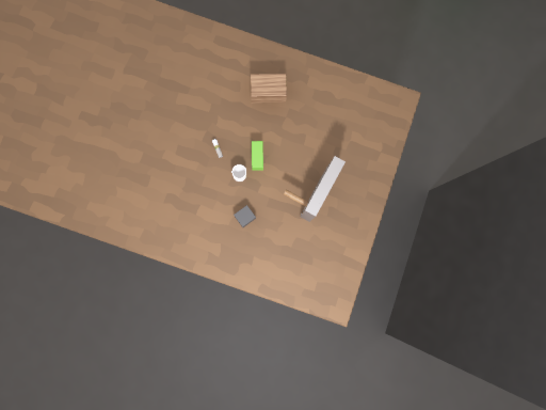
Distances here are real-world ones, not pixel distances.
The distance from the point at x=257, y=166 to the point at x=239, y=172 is 50 millimetres.
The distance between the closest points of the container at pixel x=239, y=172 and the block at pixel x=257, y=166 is 14 millimetres.
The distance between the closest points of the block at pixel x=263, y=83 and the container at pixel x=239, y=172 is 157 millimetres.
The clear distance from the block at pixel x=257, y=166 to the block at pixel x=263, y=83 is 100 millimetres.
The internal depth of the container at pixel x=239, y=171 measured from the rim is 28 millimetres.
